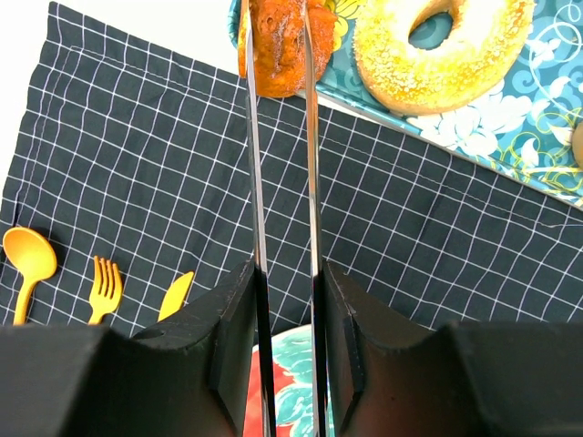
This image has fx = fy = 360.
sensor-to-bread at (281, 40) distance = 186 millimeters
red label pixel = not in this picture
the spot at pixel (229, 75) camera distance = 234 millimeters
